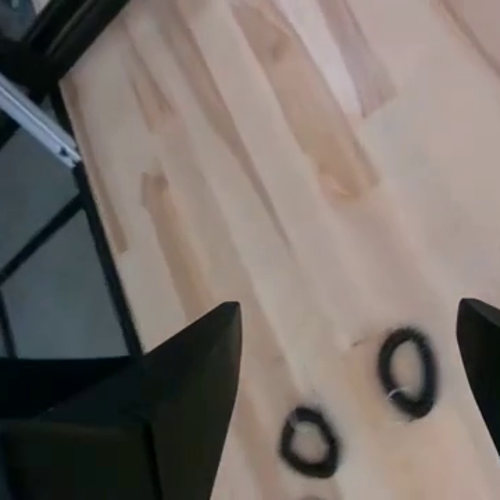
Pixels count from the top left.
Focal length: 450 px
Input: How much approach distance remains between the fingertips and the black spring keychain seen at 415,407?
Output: Around 5.6 in forward.
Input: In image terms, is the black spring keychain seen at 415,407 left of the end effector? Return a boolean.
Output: false
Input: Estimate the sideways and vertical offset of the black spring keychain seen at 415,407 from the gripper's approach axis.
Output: Go 2.1 in right and 5.7 in down.
